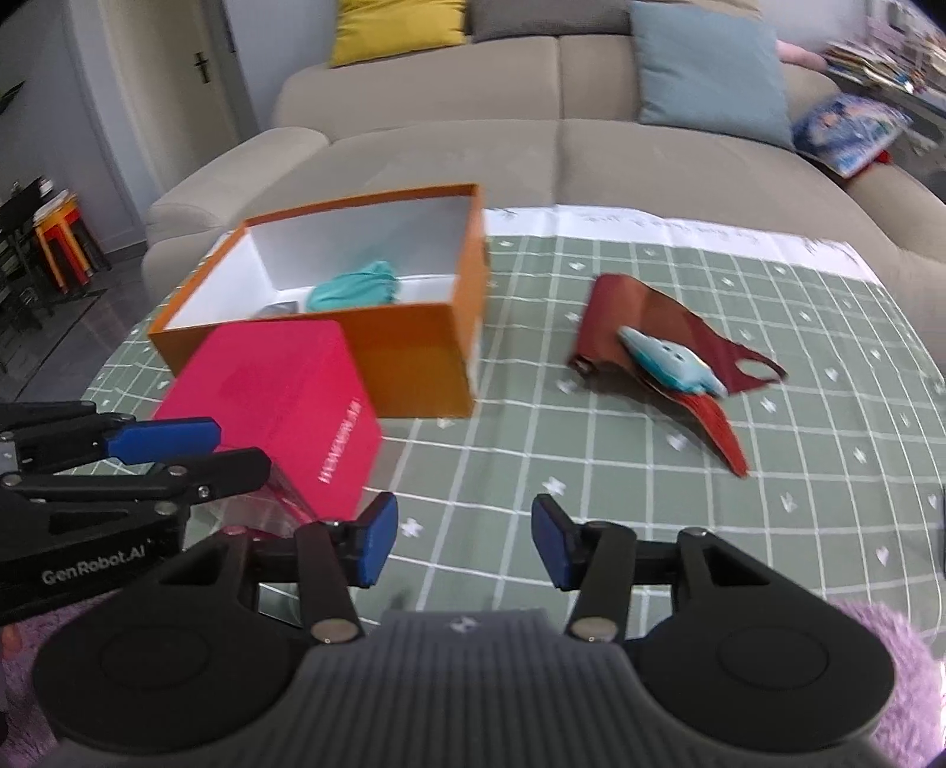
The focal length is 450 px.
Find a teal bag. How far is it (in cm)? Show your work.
Location: (372, 286)
Edges: (310, 291), (397, 280)
Span in the image = √((397 − 310)² + (291 − 280)²) = 88 px
Physical span ≈ 8.9 cm
Distance from the camera = focal length × physical span / span in the image = 450 × 8.9 / 88 = 45.5 cm
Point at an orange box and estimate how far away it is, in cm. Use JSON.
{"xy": [415, 348], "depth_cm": 30.1}
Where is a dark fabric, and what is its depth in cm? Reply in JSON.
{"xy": [491, 19], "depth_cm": 91.5}
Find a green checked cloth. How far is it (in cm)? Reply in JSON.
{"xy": [839, 502], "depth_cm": 24.7}
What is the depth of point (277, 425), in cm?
21.9
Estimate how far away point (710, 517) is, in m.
0.266
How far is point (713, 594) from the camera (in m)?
0.065
